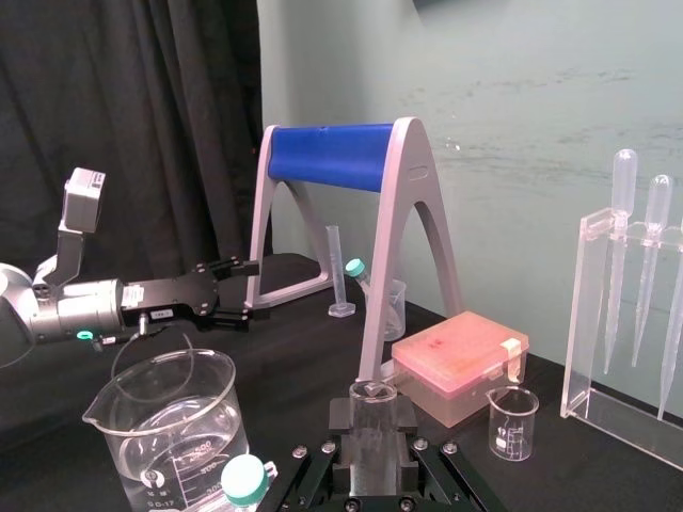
* **camera range to the spot at (395,64):** 90 centimetres
* **the spot at (367,166) observed depth:** 44 centimetres
* **the spot at (558,477) camera range:** 33 centimetres
* **greater camera distance (the spot at (533,45), the spot at (49,58)):** The spot at (49,58)
* **camera-to-spot at (156,272) distance:** 121 centimetres
* **the spot at (360,155) z distance from camera:** 45 centimetres
